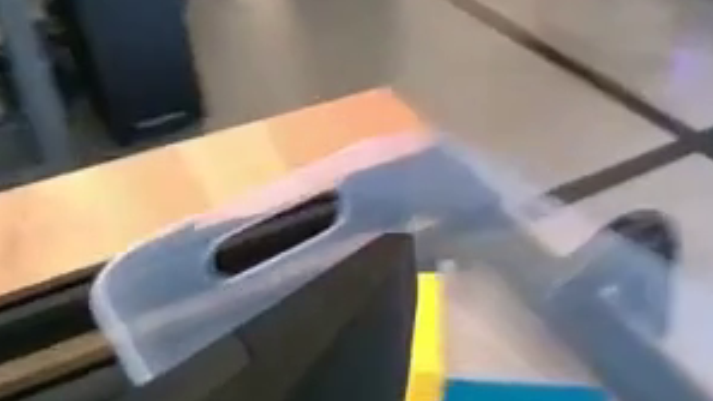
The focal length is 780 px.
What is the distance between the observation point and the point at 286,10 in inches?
108.05

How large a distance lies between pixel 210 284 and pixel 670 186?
162.7 centimetres

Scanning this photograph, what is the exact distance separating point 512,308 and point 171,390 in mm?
274

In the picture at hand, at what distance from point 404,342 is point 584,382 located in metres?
0.22

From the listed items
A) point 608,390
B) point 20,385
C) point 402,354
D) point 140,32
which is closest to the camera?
point 402,354

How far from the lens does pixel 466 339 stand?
12.60 inches

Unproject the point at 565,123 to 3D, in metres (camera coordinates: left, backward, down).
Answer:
(-0.550, -2.000, -0.202)

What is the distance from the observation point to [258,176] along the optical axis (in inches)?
17.60

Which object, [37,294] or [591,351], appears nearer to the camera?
[591,351]

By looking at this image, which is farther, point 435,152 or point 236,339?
point 435,152

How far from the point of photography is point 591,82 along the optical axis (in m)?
2.16

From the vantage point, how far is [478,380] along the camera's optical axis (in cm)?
28.3

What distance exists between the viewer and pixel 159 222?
423 mm

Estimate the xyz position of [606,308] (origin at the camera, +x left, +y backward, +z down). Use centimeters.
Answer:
(-9.1, -27.9, 4.0)

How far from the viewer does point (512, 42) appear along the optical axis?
7.947ft

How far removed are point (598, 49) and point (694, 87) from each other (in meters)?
0.35

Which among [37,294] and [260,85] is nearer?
[37,294]

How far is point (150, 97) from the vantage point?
2.07m

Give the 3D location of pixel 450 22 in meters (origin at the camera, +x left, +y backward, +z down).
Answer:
(-0.315, -2.580, -0.595)

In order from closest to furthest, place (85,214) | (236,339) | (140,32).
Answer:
(236,339) → (85,214) → (140,32)

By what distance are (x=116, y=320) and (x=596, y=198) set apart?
1585mm

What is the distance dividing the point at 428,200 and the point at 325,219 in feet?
0.15

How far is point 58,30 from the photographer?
7.108 feet
